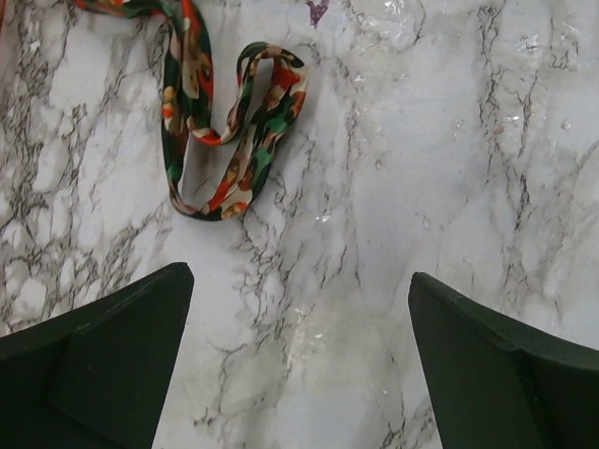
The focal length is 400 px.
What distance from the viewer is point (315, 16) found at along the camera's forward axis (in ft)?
0.784

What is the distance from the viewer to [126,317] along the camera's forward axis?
102 mm

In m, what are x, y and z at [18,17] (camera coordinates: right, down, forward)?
(-0.194, -0.143, 0.281)

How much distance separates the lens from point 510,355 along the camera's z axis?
0.071 metres

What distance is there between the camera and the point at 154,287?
0.392 ft

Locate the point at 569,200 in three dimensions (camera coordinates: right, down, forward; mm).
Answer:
(147, -13, 211)

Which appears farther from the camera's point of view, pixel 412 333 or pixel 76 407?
pixel 412 333

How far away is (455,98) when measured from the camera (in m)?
0.223

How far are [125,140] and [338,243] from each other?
0.156 meters

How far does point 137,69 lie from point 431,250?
8.61 inches

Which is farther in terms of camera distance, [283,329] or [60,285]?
[60,285]

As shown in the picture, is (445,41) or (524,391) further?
(445,41)

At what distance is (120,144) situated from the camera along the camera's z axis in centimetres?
26.6

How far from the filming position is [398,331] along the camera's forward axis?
230 mm

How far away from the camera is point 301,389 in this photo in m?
0.242

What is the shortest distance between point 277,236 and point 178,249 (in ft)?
0.219

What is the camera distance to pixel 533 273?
215 mm

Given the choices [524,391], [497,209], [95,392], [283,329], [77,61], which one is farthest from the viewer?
[77,61]

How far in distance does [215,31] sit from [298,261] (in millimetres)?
153

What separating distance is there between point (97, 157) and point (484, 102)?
0.245 m

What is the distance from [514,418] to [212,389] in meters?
0.220

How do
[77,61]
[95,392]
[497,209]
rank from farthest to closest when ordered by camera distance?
[77,61]
[497,209]
[95,392]

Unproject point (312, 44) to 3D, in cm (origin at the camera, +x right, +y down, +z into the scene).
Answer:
(0.8, -10.8, 23.9)
